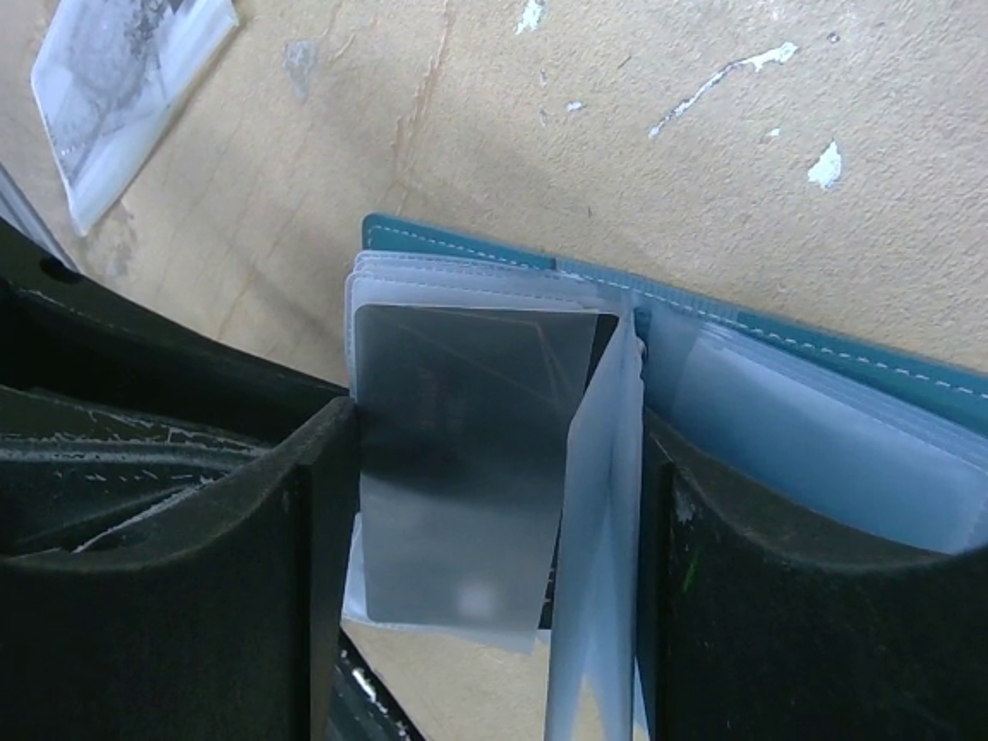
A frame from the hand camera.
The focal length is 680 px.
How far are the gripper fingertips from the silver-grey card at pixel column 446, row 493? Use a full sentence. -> The straight-line distance between the gripper tips and the silver-grey card at pixel column 446, row 493 is 20 mm.
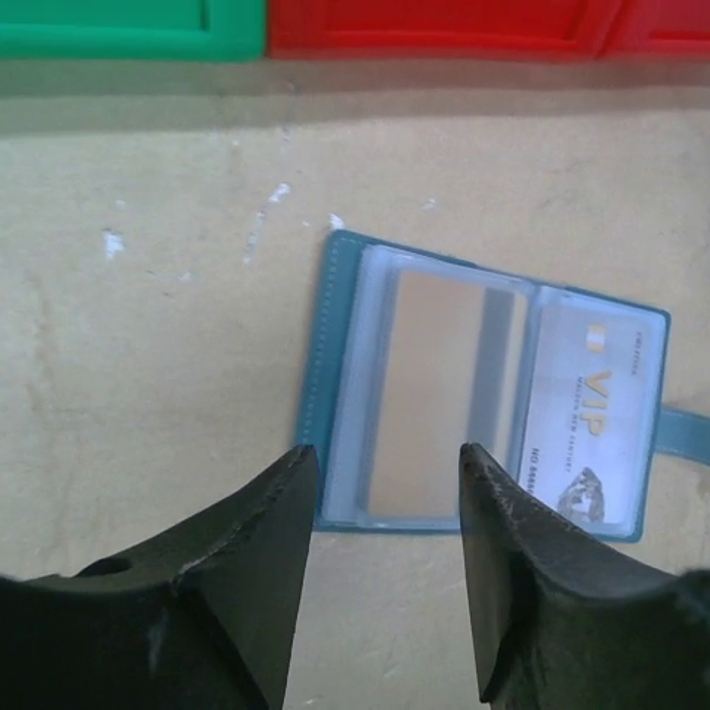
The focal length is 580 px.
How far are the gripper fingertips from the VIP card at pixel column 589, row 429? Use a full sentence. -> The straight-line distance between the gripper tips and the VIP card at pixel column 589, row 429 is 118 mm.
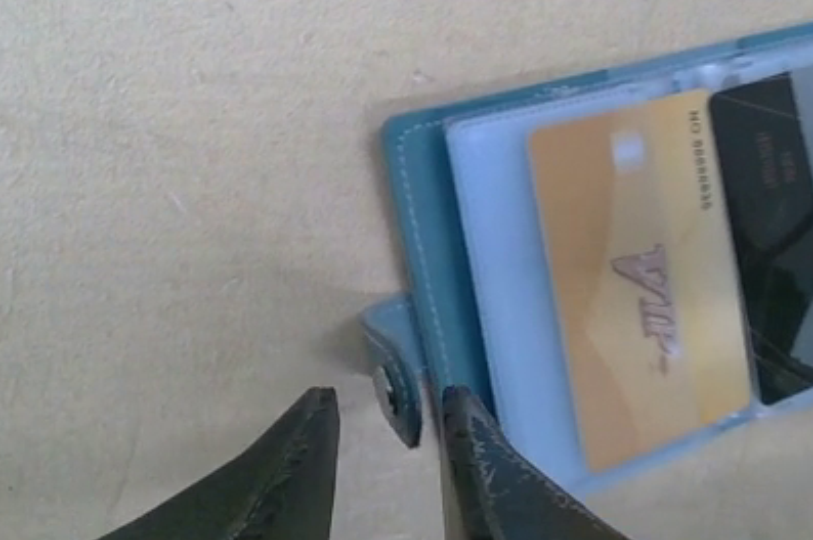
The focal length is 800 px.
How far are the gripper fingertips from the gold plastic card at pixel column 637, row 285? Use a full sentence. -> The straight-line distance between the gripper tips and the gold plastic card at pixel column 637, row 285 is 77 mm.
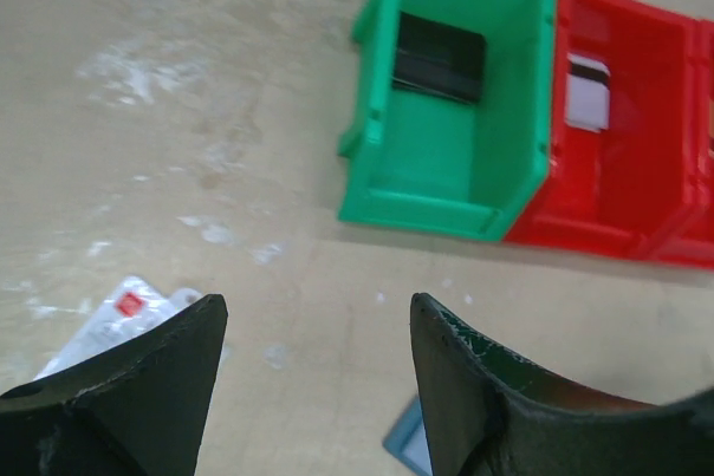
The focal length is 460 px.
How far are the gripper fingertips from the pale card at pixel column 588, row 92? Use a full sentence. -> The straight-line distance between the gripper tips and the pale card at pixel column 588, row 92 is 350 mm.
